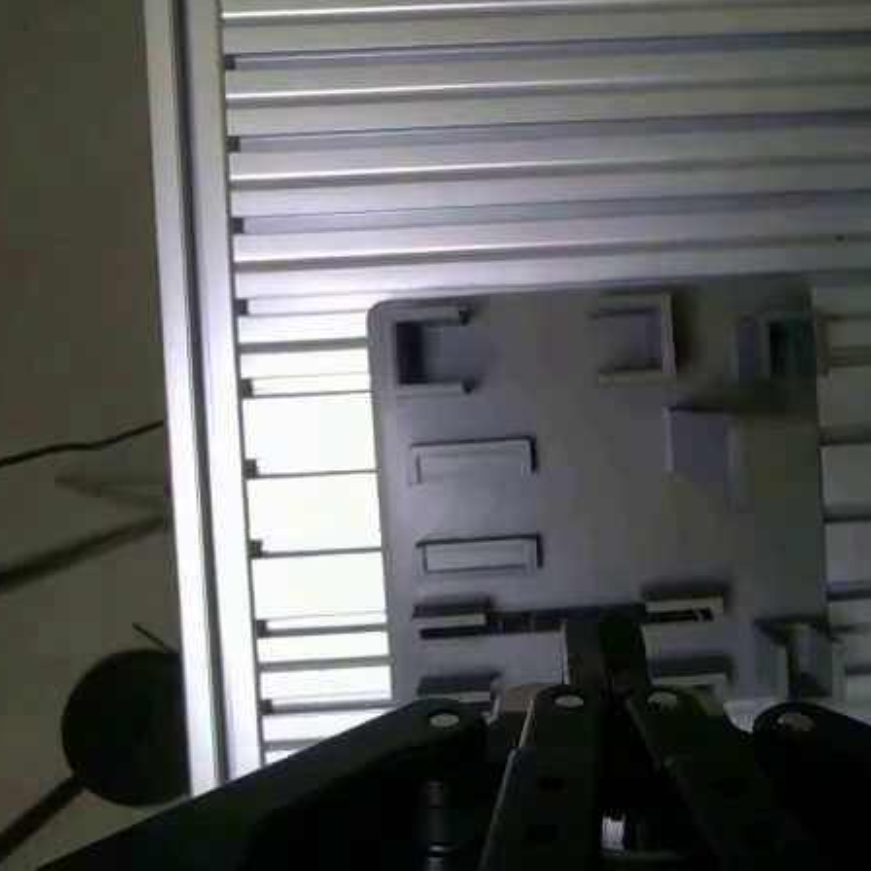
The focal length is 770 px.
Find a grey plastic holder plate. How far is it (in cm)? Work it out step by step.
Pixel: (603, 463)
Edge pixels: (381, 512), (819, 482)
Apparent size = √((819 - 381)² + (512 - 482)²) = 439 px
Actual size ≈ 21.5 cm
Depth = focal length × actual size / apparent size = 770 × 21.5 / 439 = 37.7 cm
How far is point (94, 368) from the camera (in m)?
1.176
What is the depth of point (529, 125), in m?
0.376
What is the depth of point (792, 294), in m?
0.377
